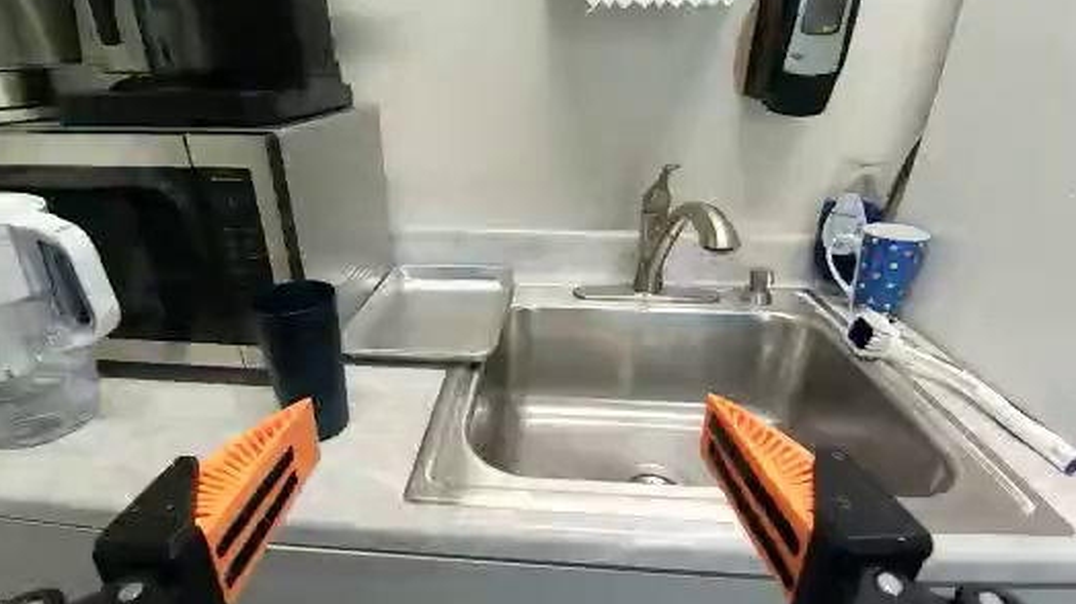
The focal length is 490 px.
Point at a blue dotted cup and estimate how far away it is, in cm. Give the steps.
Location: (890, 259)
Edges: (859, 254), (912, 281)
Apparent size = √((912 - 859)² + (281 - 254)²) = 59 px
Physical size ≈ 8.9 cm
Distance from the camera = focal length · physical size / apparent size = 490 · 8.9 / 59 = 73.9 cm
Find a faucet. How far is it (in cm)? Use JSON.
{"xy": [662, 218], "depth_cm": 81.4}
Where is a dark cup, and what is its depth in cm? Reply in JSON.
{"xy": [296, 321], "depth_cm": 48.8}
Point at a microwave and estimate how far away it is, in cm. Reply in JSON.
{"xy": [202, 218], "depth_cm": 55.3}
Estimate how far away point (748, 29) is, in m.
0.797
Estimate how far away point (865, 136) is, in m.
0.837
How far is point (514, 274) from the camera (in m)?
0.976
